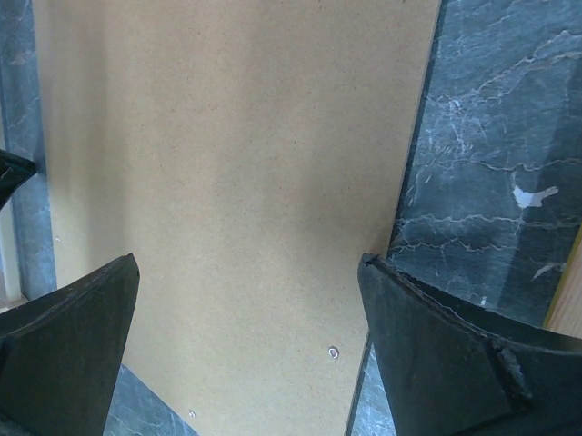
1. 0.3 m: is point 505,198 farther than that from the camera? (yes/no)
No
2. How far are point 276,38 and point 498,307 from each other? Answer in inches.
Looks like 5.2 in.
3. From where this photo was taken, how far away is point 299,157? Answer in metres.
Looks like 0.171 m.
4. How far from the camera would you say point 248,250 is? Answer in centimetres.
About 20.0 cm from the camera.
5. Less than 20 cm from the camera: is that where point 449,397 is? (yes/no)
Yes
